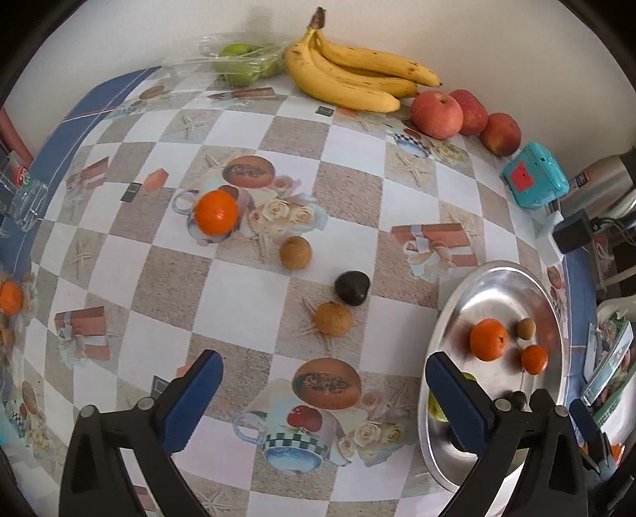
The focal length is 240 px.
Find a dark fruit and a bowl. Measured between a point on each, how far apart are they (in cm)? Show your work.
Dark fruit: at (352, 287), depth ~ 17.8 cm
Bowl: at (497, 278), depth ~ 19.8 cm
Offset in the image plane ~ 15.3 cm
Depth offset = 19.8 - 17.8 = 2.0 cm
Distance = sqrt(offset in the image plane**2 + depth offset**2) = sqrt(15.3**2 + 2.0**2) = 15.4 cm
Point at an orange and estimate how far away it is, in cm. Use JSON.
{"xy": [216, 211], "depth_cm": 16.6}
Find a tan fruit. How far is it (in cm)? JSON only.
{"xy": [333, 318], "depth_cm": 16.5}
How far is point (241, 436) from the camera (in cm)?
15.1
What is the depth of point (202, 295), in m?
0.177
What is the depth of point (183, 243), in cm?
18.6
